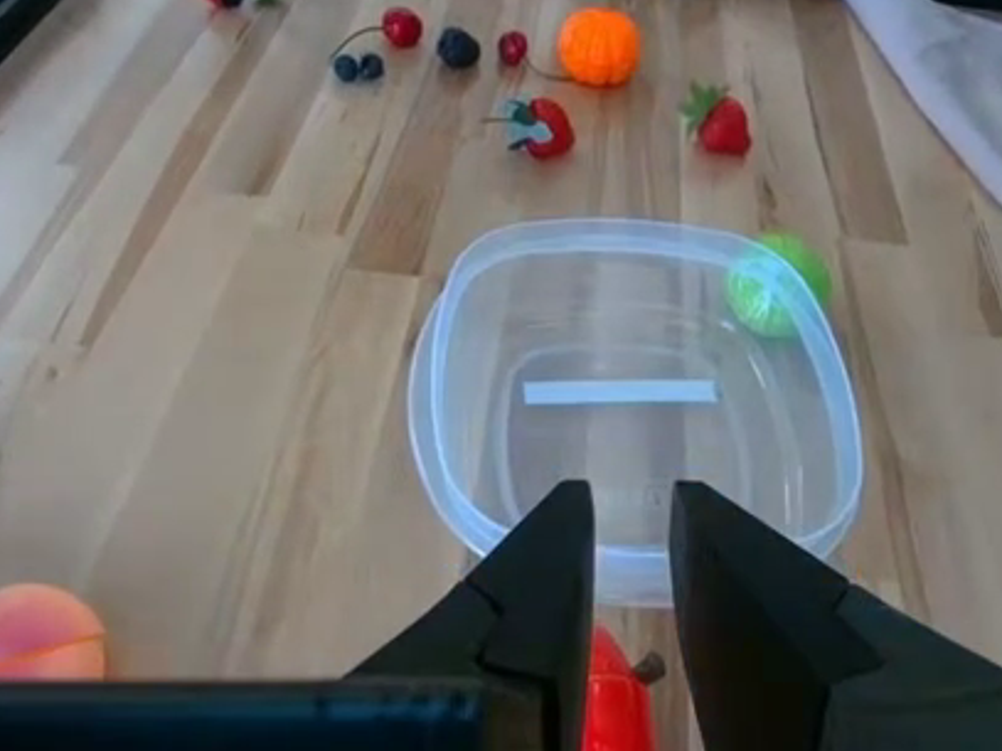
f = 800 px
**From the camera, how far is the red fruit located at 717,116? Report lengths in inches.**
18.4in, roughly.

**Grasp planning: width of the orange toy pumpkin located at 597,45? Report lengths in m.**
Roughly 0.049m.

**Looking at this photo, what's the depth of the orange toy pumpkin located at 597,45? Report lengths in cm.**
Estimated at 49.1cm.

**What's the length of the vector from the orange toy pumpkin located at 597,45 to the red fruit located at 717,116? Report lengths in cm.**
Just about 9.0cm.

